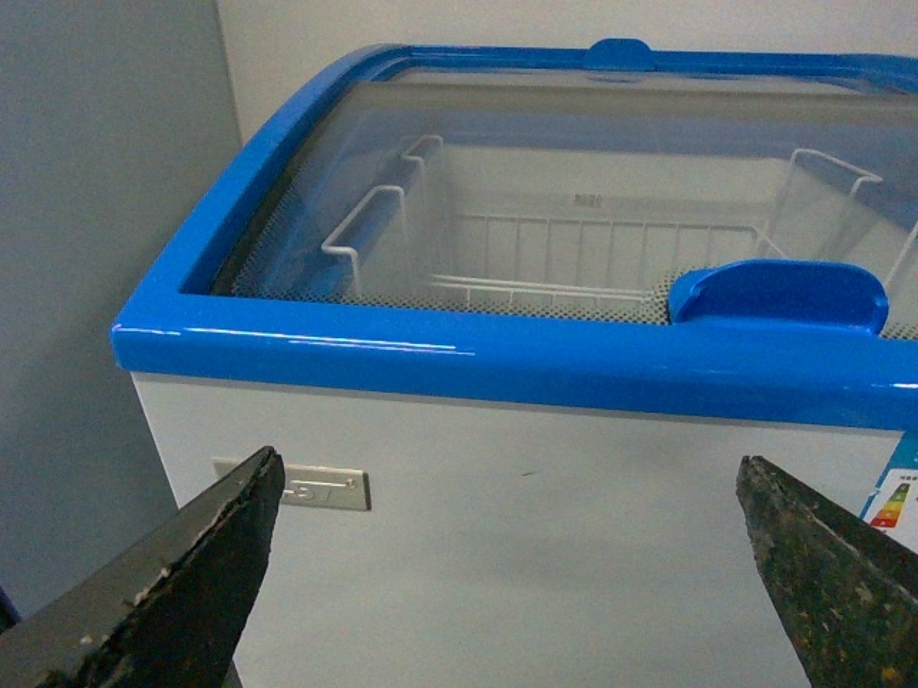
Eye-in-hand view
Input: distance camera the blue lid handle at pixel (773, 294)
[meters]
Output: 0.225 m.
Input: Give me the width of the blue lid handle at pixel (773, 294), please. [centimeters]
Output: 2.5 cm.
